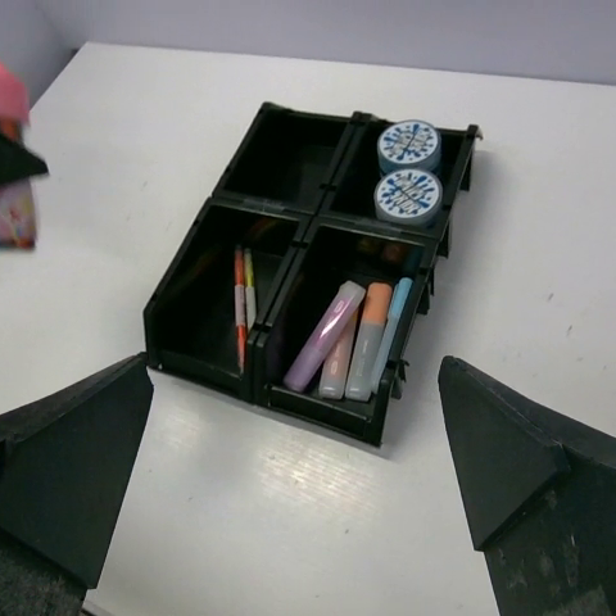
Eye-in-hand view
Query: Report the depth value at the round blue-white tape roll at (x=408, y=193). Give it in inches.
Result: 18.8 inches
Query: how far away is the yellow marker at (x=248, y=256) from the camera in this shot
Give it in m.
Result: 0.560 metres
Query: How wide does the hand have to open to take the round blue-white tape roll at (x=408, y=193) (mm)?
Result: 63 millimetres
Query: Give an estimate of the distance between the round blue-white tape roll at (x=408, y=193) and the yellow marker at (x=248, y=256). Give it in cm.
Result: 19.0 centimetres
